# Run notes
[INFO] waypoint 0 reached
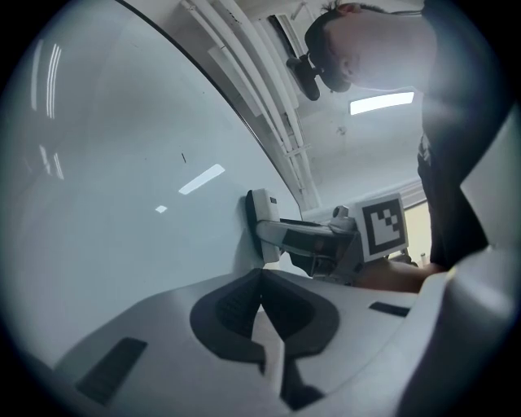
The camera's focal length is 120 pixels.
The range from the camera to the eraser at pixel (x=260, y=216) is 16.4cm.
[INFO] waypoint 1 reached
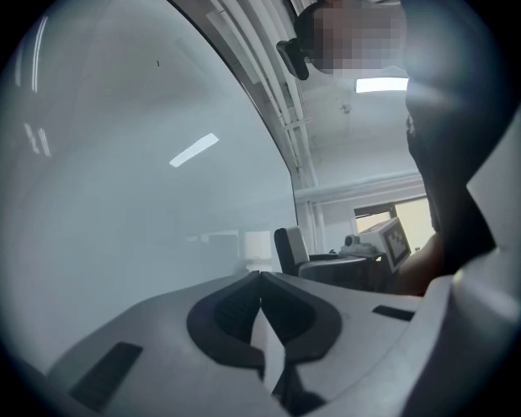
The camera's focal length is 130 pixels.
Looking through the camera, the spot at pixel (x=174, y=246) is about 9.1cm away.
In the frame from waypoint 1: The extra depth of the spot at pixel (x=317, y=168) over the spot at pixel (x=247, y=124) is 220.2cm.
